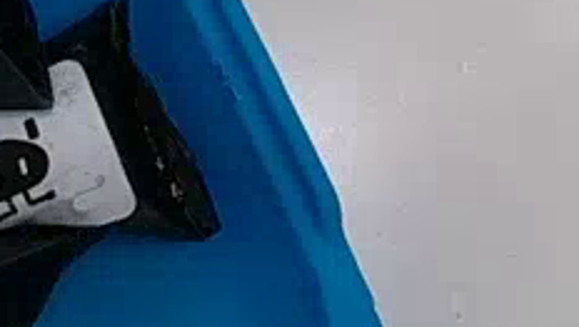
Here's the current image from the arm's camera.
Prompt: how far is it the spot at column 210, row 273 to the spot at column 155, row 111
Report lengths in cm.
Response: 7.2 cm

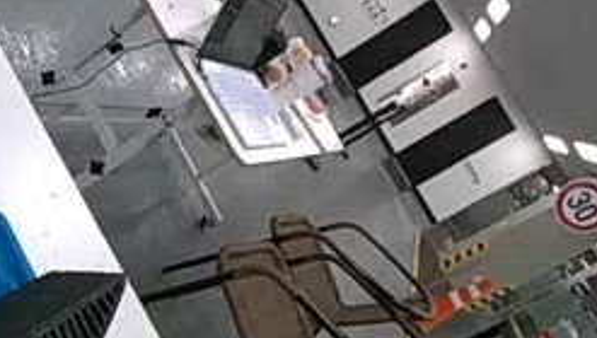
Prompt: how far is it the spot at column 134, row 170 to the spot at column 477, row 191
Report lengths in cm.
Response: 865.1 cm

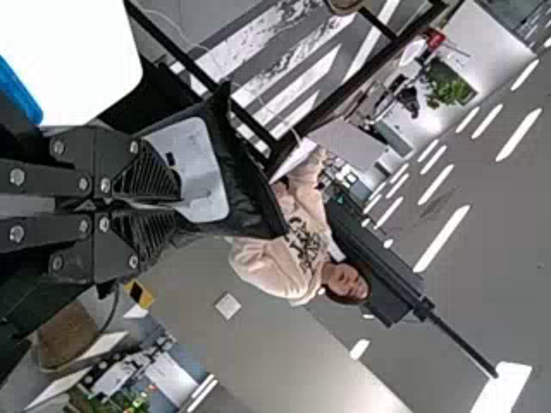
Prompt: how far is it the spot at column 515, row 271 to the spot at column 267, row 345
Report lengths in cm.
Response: 218.2 cm

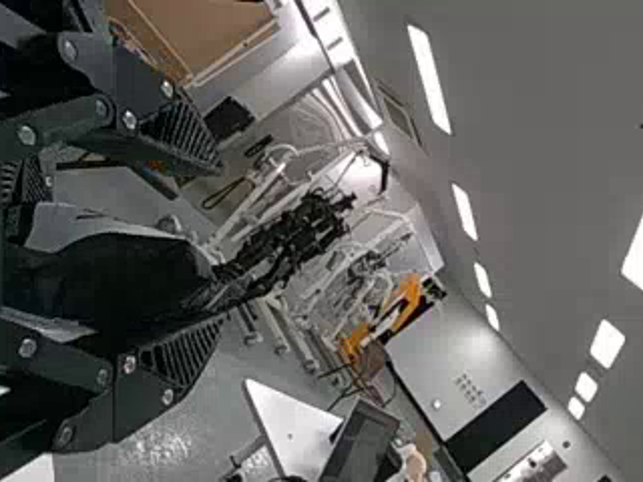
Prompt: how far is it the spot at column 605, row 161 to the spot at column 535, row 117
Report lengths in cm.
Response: 61.5 cm

